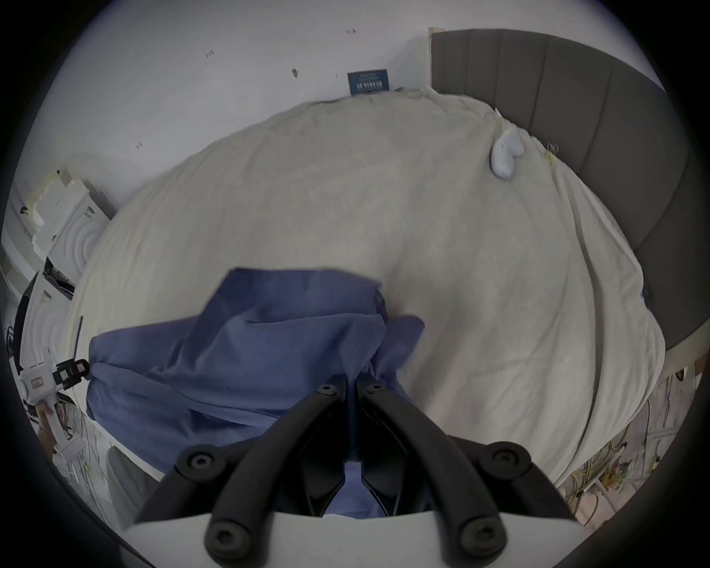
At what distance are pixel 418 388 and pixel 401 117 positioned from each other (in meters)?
0.524

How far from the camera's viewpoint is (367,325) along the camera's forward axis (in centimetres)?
14.5

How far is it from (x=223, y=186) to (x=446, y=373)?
478mm

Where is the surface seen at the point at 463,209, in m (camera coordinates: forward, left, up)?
(0.212, -0.124, 0.087)

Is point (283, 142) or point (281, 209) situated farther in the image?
point (283, 142)

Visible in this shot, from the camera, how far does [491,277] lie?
17.0 centimetres

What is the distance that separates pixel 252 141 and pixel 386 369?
679 millimetres

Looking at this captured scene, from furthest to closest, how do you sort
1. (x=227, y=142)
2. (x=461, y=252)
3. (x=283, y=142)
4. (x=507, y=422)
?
(x=227, y=142)
(x=283, y=142)
(x=461, y=252)
(x=507, y=422)

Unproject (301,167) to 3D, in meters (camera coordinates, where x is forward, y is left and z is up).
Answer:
(0.312, 0.091, 0.198)

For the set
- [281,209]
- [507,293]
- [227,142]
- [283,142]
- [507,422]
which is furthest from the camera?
[227,142]

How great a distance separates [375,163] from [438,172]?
0.307 feet

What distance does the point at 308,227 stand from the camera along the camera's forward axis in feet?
0.774

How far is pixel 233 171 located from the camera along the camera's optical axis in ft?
1.241

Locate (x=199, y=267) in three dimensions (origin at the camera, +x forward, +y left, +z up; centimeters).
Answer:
(24.2, 21.8, 2.4)

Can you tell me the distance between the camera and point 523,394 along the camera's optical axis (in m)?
0.118

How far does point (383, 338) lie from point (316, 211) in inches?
6.98

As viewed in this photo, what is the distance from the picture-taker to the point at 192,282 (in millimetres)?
232

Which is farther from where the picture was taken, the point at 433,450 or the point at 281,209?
the point at 281,209

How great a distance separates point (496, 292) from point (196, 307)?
12.88 inches

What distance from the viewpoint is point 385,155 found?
286mm

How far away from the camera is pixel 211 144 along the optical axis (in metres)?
0.680

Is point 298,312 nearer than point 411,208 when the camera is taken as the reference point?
Yes

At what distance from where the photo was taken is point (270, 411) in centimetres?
13.6
